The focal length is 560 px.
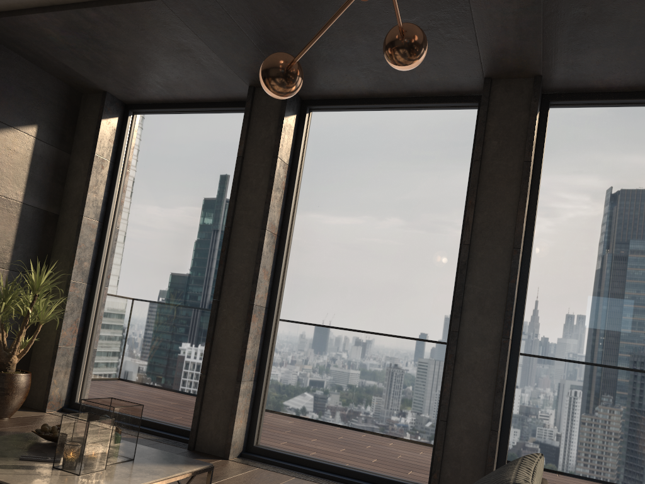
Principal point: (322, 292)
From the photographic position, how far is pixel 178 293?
498 centimetres

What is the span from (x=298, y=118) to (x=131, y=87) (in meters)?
1.60

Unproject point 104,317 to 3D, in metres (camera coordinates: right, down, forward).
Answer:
(-2.05, 0.23, 5.25)

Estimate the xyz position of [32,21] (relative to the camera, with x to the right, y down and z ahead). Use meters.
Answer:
(-2.14, -2.00, 4.10)

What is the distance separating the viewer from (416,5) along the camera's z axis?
3229 millimetres

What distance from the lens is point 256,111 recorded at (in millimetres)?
4620

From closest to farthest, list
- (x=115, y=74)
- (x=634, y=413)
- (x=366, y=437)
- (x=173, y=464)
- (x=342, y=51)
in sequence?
(x=173, y=464) → (x=634, y=413) → (x=342, y=51) → (x=366, y=437) → (x=115, y=74)

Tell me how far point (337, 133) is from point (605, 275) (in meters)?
2.32

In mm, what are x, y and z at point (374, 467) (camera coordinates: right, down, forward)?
(386, 1300, 4135)

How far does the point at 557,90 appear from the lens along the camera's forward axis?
3.95m

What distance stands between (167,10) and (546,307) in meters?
3.25

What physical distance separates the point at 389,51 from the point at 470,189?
1.69 m

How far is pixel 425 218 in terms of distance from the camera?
425 cm

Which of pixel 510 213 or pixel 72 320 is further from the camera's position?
pixel 72 320

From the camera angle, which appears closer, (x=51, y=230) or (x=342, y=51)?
(x=342, y=51)

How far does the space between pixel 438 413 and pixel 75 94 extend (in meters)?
4.41

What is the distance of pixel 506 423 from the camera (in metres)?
3.80

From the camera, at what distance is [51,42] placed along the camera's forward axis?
14.4 ft

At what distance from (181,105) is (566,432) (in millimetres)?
4256

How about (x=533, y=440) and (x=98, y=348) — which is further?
(x=98, y=348)

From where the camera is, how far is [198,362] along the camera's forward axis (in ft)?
15.8

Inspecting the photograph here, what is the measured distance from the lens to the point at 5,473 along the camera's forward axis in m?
2.15

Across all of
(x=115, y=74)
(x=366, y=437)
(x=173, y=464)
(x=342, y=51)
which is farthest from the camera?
(x=115, y=74)
